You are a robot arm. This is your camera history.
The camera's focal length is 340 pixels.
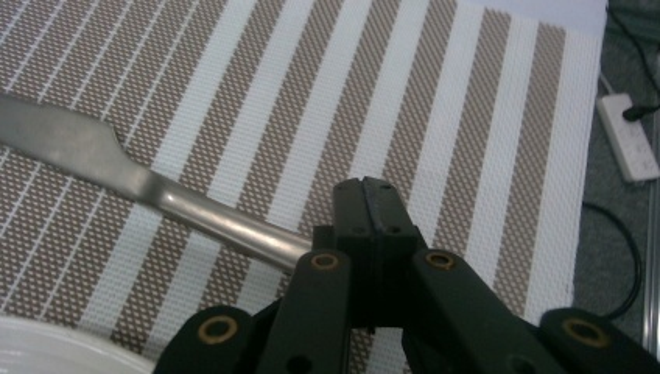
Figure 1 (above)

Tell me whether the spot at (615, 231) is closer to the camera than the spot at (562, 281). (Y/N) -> N.
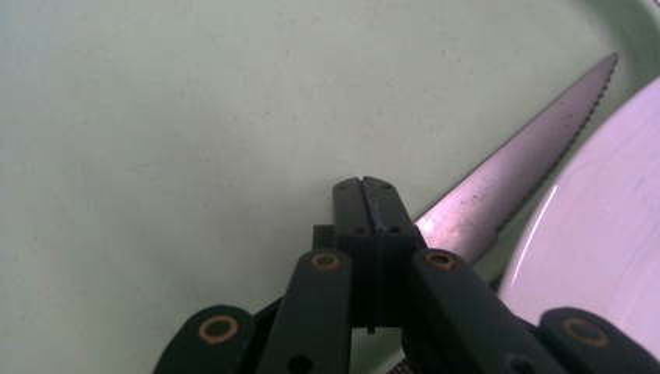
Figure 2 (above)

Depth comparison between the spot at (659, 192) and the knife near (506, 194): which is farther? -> knife near (506, 194)
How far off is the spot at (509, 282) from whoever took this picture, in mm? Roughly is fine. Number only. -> 78
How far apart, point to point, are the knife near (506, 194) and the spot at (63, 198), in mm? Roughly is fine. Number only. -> 150
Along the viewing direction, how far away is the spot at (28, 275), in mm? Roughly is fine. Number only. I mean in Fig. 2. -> 116
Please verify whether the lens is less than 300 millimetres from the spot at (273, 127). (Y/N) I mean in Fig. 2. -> Y.
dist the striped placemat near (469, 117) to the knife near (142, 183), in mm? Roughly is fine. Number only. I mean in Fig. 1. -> 120
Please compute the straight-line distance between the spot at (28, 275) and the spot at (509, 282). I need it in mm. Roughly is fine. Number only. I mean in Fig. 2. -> 150
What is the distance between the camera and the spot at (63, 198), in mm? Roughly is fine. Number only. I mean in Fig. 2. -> 117
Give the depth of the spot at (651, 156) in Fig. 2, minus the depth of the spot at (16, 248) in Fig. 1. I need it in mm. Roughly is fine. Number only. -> -32
